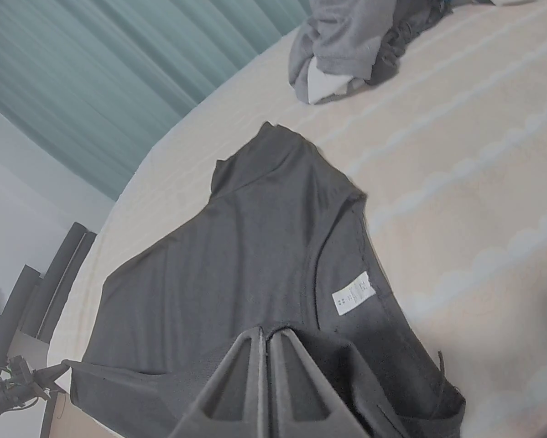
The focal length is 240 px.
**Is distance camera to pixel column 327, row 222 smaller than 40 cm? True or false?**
True

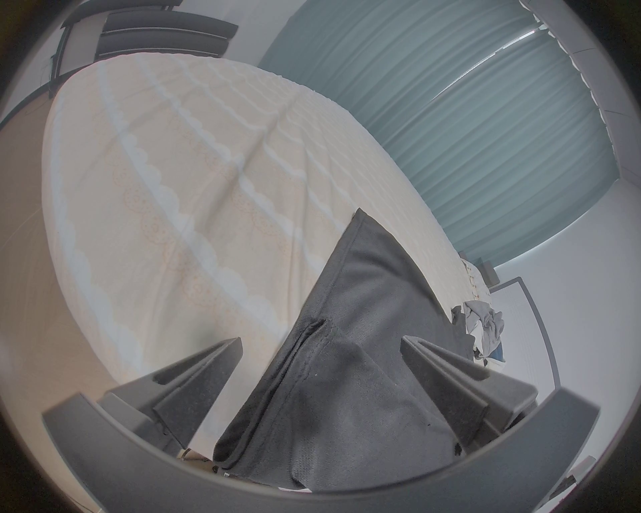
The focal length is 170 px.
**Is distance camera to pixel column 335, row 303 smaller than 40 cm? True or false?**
True

